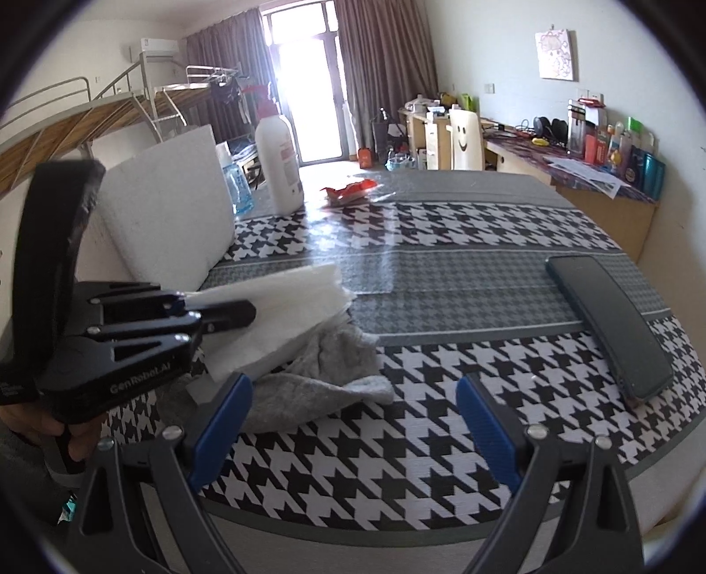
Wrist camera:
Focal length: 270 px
lens-to-point at (215, 318) distance: 15 centimetres
spatial distance the point at (477, 130) to the point at (486, 178): 55 centimetres
est. distance the grey cloth at (309, 380) to the point at (262, 268): 17 centimetres
lens-to-houndstooth table at (441, 424) distance: 13 centimetres
the grey cloth at (309, 380) depth value: 14 centimetres
